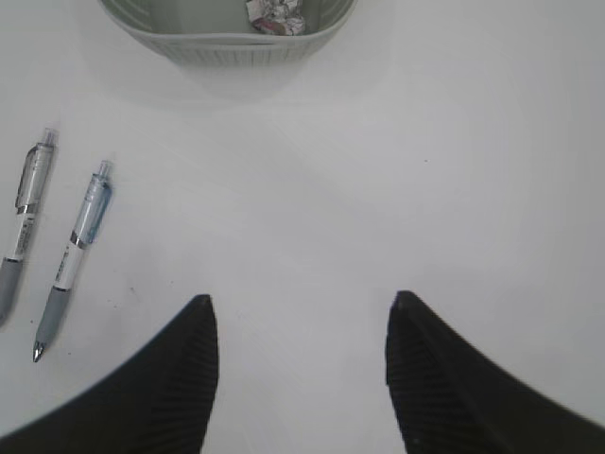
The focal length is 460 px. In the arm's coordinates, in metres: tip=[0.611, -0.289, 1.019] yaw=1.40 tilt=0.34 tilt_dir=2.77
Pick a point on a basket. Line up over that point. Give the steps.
Basket: at (190, 24)
Where the gripper would land: (273, 212)
Offset right in the image ≈ -0.058 m
Offset up in the image ≈ 0.139 m
Image right, in the arm's axes = (cos(yaw), sin(yaw)) = (cos(1.40), sin(1.40)) = (0.170, 0.985)
Image up, in the arm's axes = (-sin(yaw), cos(yaw)) = (-0.985, 0.170)
Move = offset right × image right + offset up × image up = -0.058 × (0.170, 0.985) + 0.139 × (-0.985, 0.170) = (-0.147, -0.033) m
Goal = tip + move = (0.611, -0.289) + (-0.147, -0.033) = (0.464, -0.322) m
Length of the move = √((-0.147)² + (-0.033)²) = 0.151 m
Lined up to begin with (within 0.02 m)? 0.151 ≥ 0.02, so no
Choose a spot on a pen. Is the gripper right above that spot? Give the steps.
Pen: at (97, 198)
Where the gripper would land: (273, 212)
Offset right in the image ≈ -0.124 m
Offset up in the image ≈ 0.012 m
Image right, in the arm's axes = (cos(yaw), sin(yaw)) = (cos(1.40), sin(1.40)) = (0.170, 0.985)
Image up, in the arm's axes = (-sin(yaw), cos(yaw)) = (-0.985, 0.170)
Move = offset right × image right + offset up × image up = -0.124 × (0.170, 0.985) + 0.012 × (-0.985, 0.170) = (-0.033, -0.120) m
Goal = tip + move = (0.611, -0.289) + (-0.033, -0.120) = (0.578, -0.409) m
Length of the move = √((-0.033)² + (-0.120)²) = 0.124 m
Lined up (within 0.02 m)? 0.124 ≥ 0.02, so no
